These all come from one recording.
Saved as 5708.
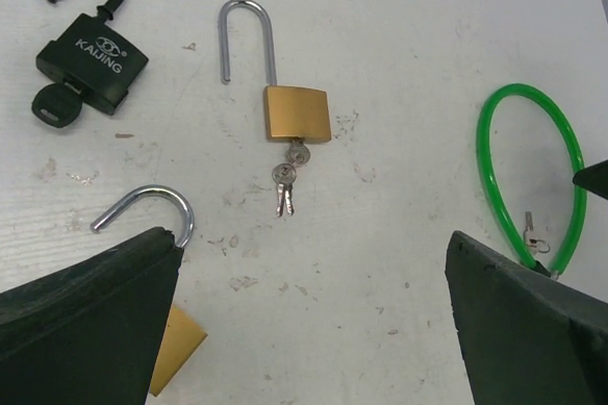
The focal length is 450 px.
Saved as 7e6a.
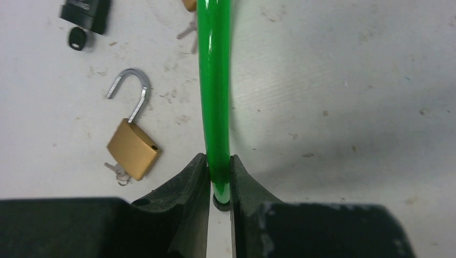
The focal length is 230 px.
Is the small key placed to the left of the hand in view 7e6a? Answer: Yes
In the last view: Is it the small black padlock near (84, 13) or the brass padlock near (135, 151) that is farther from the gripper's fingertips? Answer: The small black padlock
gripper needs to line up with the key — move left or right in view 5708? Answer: Left
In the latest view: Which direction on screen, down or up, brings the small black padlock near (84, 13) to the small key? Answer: Down
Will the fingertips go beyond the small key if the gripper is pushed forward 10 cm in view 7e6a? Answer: Yes
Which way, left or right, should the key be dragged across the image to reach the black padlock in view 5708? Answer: Left
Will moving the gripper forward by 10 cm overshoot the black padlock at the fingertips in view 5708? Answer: No
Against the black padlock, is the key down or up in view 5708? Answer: Down
